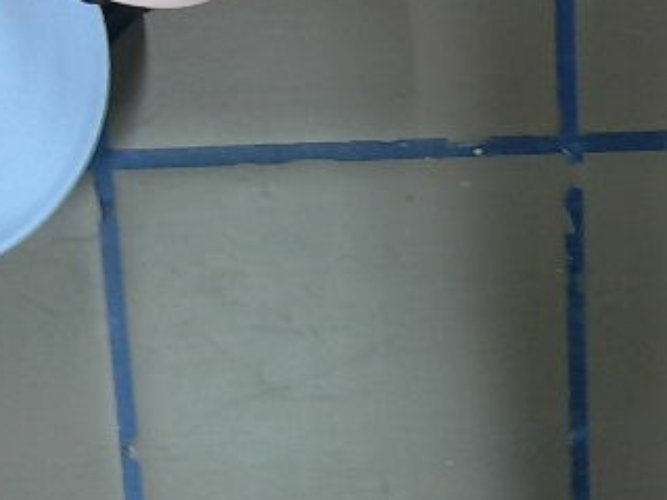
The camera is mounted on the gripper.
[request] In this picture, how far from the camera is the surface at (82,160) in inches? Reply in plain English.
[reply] Its depth is about 18.0 inches.
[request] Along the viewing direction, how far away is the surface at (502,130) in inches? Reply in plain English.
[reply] Roughly 19.3 inches from the viewpoint.
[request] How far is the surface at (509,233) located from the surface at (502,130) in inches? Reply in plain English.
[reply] ~2.1 inches
